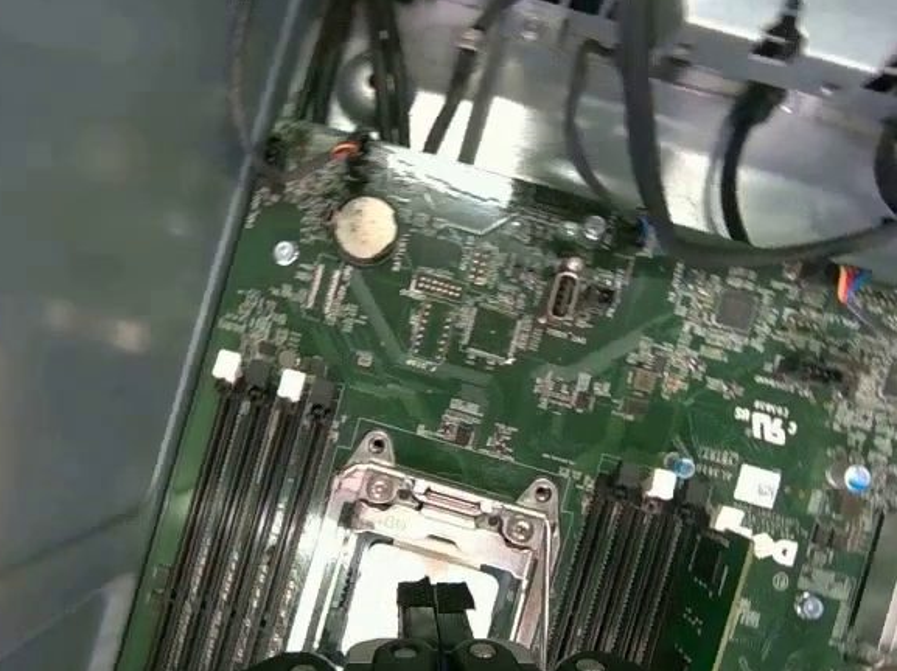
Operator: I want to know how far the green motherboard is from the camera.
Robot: 20.2 cm
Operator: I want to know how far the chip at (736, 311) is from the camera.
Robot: 20.0 cm
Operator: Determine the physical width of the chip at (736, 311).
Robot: 1.2 cm
